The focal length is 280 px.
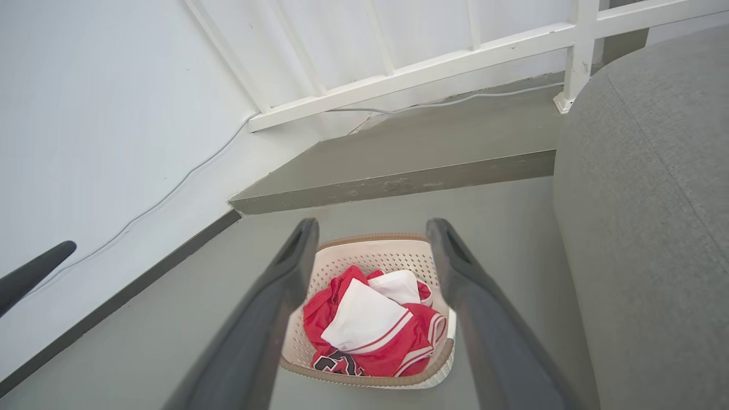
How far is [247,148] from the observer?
88.7cm

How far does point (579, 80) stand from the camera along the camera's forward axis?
593 millimetres

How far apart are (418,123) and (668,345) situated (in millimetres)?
749

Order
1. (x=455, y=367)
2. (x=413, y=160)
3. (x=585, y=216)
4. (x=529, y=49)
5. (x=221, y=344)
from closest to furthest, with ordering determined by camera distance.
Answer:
1. (x=221, y=344)
2. (x=585, y=216)
3. (x=455, y=367)
4. (x=529, y=49)
5. (x=413, y=160)

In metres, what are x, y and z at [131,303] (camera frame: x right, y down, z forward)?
(-0.754, 0.326, 0.863)

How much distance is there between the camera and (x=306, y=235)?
9.9 cm

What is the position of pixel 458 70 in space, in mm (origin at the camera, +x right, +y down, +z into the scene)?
(207, -295, 621)

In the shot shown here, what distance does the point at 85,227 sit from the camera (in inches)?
29.20

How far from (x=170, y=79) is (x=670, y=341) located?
0.97 metres

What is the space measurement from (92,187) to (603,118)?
3.524 feet

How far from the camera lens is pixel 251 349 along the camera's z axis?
6.2 centimetres

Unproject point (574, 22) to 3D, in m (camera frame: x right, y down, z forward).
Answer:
(0.405, -0.348, 0.520)

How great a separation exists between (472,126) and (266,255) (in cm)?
66.1

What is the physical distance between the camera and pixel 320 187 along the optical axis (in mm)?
797

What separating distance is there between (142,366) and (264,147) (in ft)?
2.24

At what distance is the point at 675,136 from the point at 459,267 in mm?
263

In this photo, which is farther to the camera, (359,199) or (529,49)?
(359,199)

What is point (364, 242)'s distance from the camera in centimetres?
50.9

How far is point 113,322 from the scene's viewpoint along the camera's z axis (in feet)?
2.73

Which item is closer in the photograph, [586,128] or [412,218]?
[586,128]

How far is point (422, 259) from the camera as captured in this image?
19.23 inches

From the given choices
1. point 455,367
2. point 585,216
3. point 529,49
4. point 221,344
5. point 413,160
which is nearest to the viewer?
point 221,344

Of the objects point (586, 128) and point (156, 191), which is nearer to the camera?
point (586, 128)
